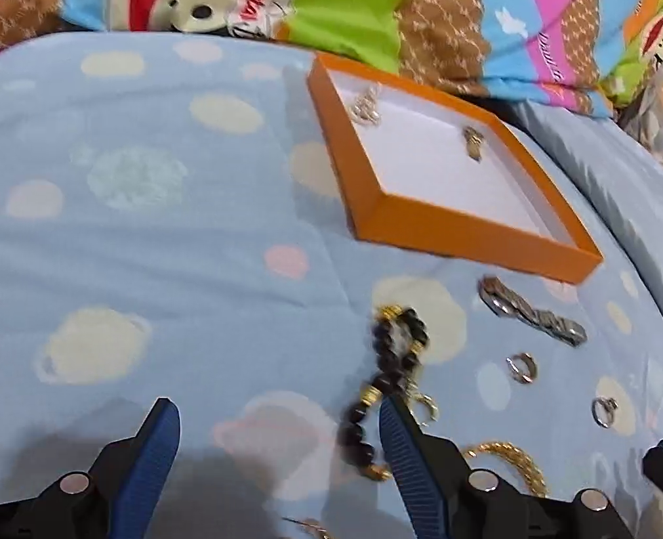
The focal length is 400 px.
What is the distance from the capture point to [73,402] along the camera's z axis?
11.0cm

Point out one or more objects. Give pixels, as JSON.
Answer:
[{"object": "gold chain bracelet", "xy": [516, 464]}]

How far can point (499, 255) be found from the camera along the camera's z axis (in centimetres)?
23.9

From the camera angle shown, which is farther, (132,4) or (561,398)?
(132,4)

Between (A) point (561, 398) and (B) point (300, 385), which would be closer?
(B) point (300, 385)

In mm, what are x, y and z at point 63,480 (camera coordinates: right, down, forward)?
(-55, 44, 62)

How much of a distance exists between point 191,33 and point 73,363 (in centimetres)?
37.3

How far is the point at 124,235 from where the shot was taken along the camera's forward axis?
160mm

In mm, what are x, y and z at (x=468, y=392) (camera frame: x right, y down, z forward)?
(65, 56, 175)

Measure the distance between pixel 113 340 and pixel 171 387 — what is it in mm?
29

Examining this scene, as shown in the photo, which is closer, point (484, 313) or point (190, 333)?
point (190, 333)

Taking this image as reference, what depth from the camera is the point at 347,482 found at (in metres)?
0.13

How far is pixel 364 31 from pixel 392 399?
0.45m

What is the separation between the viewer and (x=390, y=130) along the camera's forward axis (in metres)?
0.32

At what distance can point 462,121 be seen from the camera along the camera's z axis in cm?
39.1

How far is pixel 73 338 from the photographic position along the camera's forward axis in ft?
0.41

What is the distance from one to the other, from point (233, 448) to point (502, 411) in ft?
0.42

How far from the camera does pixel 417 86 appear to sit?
36.0 cm
